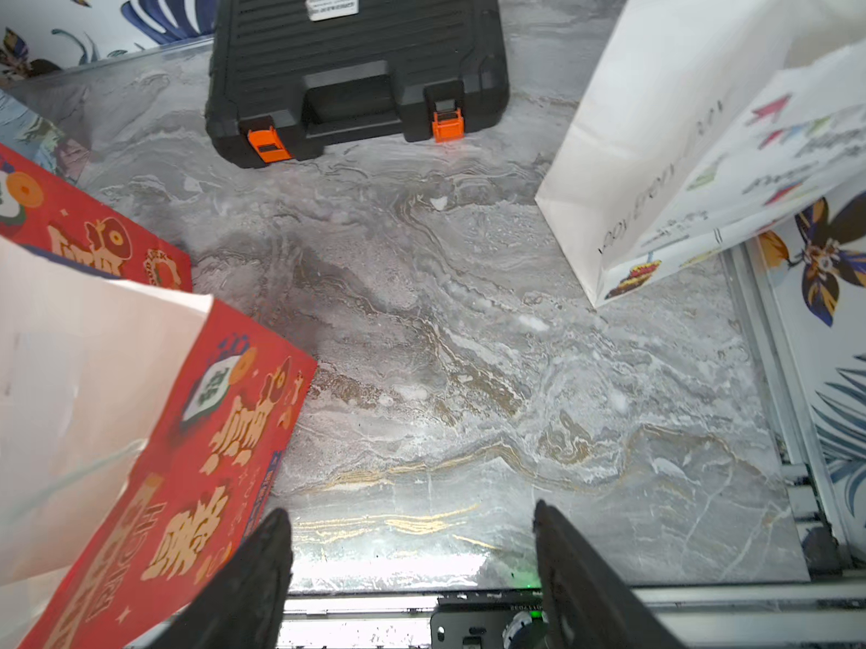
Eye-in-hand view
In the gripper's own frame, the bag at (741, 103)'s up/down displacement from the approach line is 0.096 meters up.
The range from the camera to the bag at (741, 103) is 0.171 meters.
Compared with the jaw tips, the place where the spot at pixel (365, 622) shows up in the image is lower.
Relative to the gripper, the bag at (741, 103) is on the right.
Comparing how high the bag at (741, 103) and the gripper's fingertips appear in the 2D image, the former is higher.
